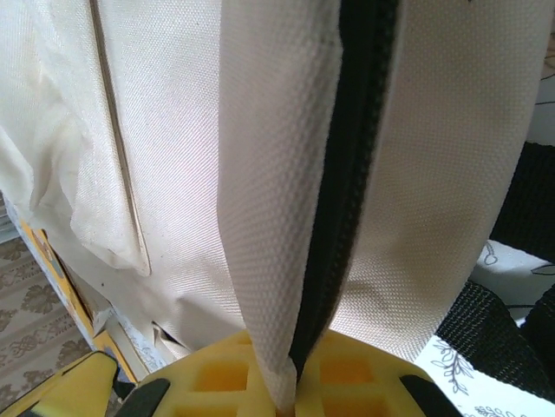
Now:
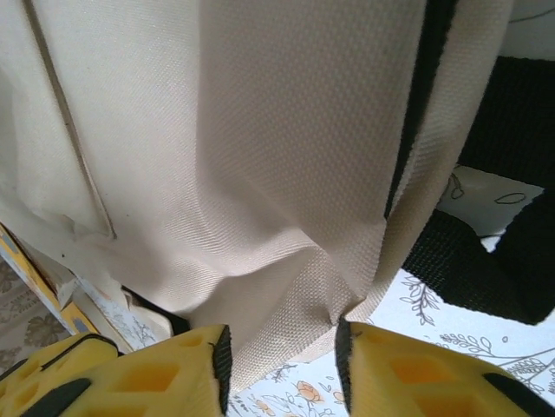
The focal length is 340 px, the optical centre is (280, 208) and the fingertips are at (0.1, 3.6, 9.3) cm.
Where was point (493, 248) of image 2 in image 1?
[523, 321]
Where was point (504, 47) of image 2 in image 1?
[530, 133]
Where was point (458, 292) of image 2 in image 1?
[488, 361]
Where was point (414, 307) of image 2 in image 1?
[446, 373]
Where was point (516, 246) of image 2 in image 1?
[544, 323]
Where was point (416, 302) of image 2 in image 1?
[448, 368]
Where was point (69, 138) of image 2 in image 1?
[122, 181]
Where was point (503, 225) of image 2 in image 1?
[535, 298]
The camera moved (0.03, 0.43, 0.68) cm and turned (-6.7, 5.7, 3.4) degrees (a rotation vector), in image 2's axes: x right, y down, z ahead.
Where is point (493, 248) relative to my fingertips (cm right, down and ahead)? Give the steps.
In image 1: (523, 321)
Lens distortion: too large to triangulate
Estimated depth ≈ 9.8 cm
Right of the camera = (x − centre x) × depth ÷ focal length = (493 − 280) × 9.8 ÷ 340 = 6.1 cm
Down from the camera = (y − centre y) × depth ÷ focal length = (248 − 208) × 9.8 ÷ 340 = 1.2 cm
From the fingertips = (right, down, depth) − fingertips = (6.1, 1.2, 9.8) − (0.1, 3.6, 9.3) = (6.0, -2.4, 0.5) cm
If I closed now, would that point be between the fingertips? no
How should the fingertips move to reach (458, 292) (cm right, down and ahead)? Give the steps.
In image 1: (488, 361)
Lens distortion: small, but there's too little parallax to triangulate reliably
Estimated depth ≈ 10.2 cm
Right of the camera = (x − centre x) × depth ÷ focal length = (458 − 280) × 10.2 ÷ 340 = 5.3 cm
Down from the camera = (y − centre y) × depth ÷ focal length = (292 − 208) × 10.2 ÷ 340 = 2.5 cm
From the fingertips = (right, down, depth) − fingertips = (5.3, 2.5, 10.2) − (0.1, 3.6, 9.3) = (5.2, -1.1, 0.9) cm
If I closed now, would that point be between the fingertips? no
